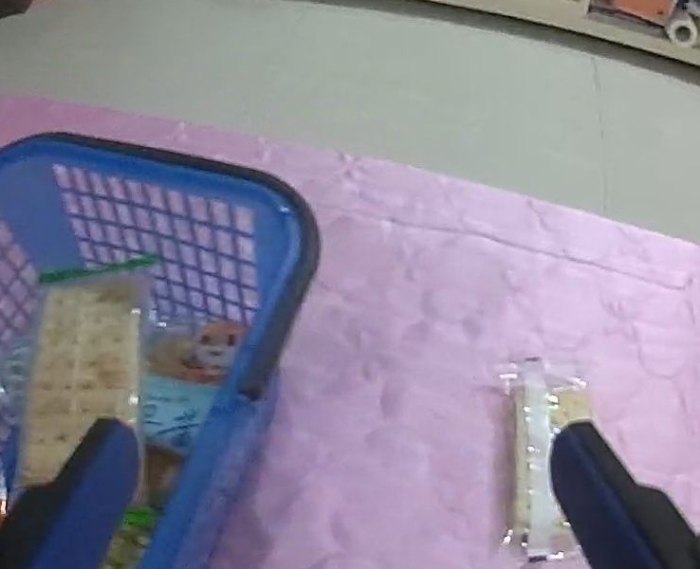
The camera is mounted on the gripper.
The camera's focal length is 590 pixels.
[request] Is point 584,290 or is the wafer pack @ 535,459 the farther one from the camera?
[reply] Point 584,290
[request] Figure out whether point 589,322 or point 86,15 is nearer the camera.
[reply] Point 589,322
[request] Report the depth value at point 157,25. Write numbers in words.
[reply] One thousand three hundred seventy-one millimetres
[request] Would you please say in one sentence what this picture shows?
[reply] A gripper's two dark blue fingers reach over a pink quilted surface that holds a blue basket of packaged items and a clear-wrapped, pale snack-like pack.
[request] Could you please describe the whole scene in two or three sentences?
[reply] A blue plastic basket with a dark handle stands on a pink quilted cloth and holds several packaged items, including a pale, cracker-like one in clear wrapping. Another clear-wrapped pale pack lies on the cloth to the right, near one of the gripper's fingers. Beyond the cloth is a plain greyish floor, with the edge of some furniture at the top right.
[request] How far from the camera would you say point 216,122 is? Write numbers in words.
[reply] One thousand one hundred twenty-three millimetres
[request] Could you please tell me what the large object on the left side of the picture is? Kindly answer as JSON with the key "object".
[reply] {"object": "blue plastic basket"}
